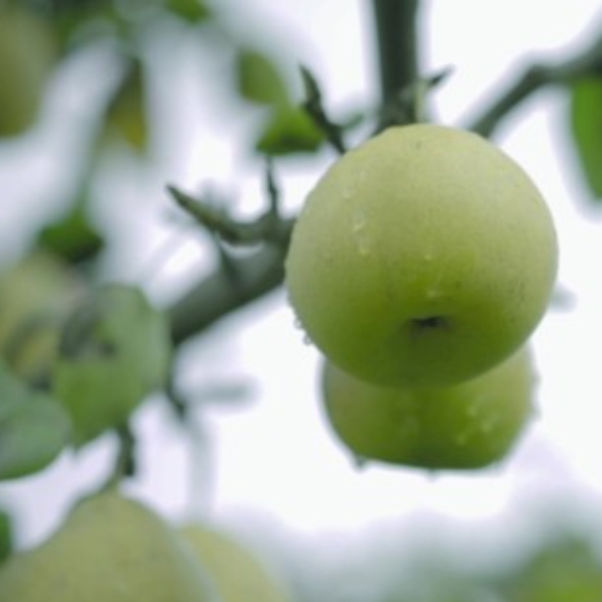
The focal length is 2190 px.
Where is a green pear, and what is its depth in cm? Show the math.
Pixel: (421, 258)
Opposite edges: (303, 327), (538, 190)
Size in pixels = sqrt((538 - 303)^2 + (327 - 190)^2) = 272 px
Real size ≈ 7.5 cm
Depth = focal length * real size / size in pixels = 2190 * 7.5 / 272 = 60.4 cm
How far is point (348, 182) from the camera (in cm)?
61.0
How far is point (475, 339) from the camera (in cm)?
61.8
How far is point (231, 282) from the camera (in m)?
0.737
